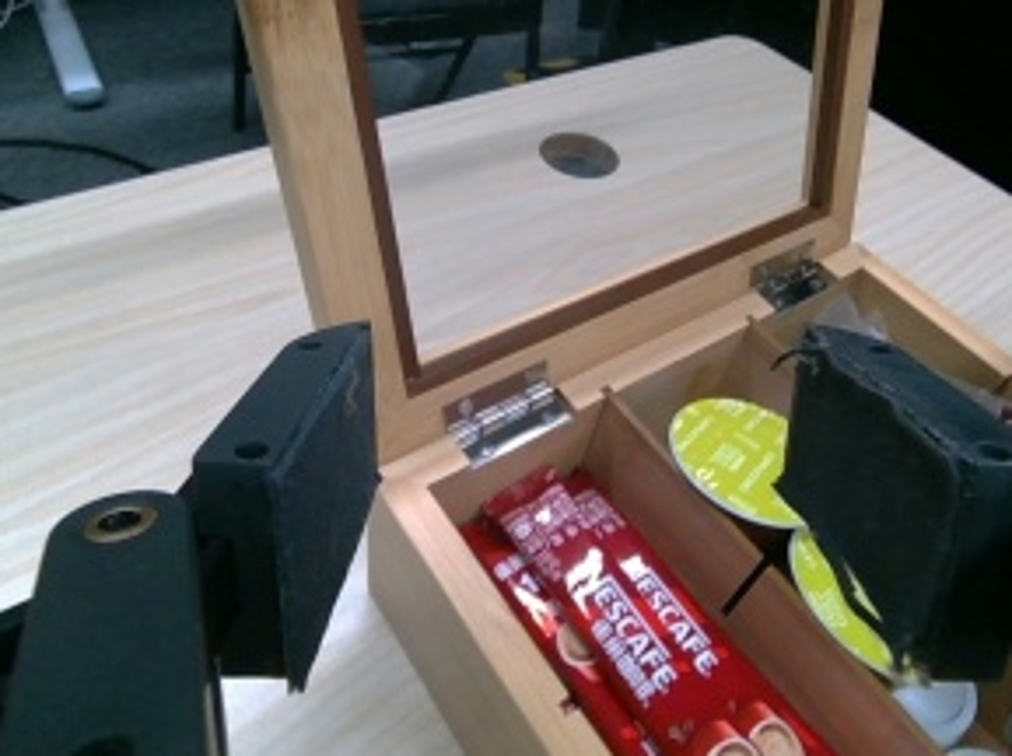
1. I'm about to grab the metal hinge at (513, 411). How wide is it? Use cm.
~1.9 cm
